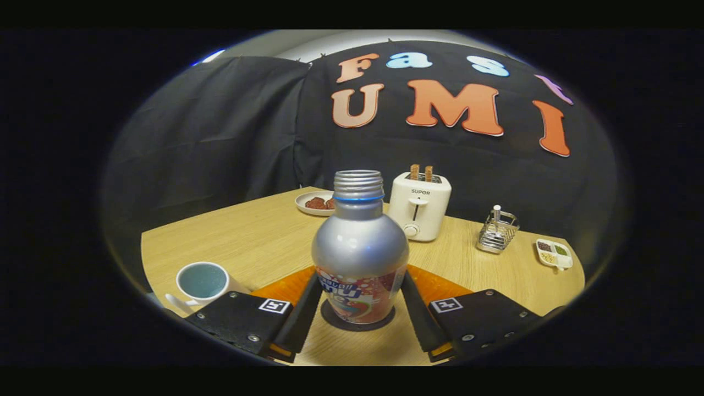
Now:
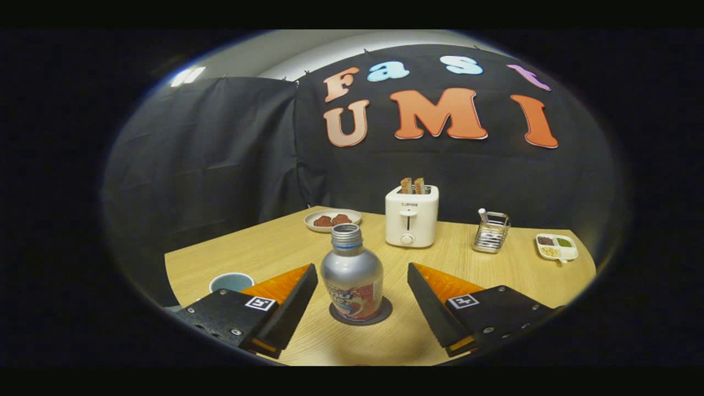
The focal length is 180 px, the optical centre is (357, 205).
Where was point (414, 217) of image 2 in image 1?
[423, 206]
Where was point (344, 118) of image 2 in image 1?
[354, 99]
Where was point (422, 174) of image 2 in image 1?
[429, 163]
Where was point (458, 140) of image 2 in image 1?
[473, 134]
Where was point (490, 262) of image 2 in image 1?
[493, 262]
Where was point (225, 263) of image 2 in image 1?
[202, 246]
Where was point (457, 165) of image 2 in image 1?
[467, 160]
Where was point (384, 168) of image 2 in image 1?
[388, 153]
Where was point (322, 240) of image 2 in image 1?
[313, 224]
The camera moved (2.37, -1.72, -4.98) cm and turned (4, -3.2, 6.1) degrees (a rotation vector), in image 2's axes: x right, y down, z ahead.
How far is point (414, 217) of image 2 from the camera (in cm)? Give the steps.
Match in image 1: (423, 206)
Lens distortion: small
With the camera's turn undone = (423, 206) rotated by (-4, 3.2, -6.1) degrees = (435, 211)
Disparity in x = 435 - 414 = 21 px
Pixels from centre = 435 - 357 = 78 px
Depth = (focal length * move right - pixels from centre * move ahead) / disparity = (180 * 2.37 - 78 * (-4.98)) / 21 = (426.6 - (-388.44)) / 21 = 815.04 / 21 = 38.8 cm
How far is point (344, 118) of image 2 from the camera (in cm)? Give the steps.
Match in image 1: (354, 99)
Lens distortion: too large to triangulate
Depth by eye ~ 68.9 cm
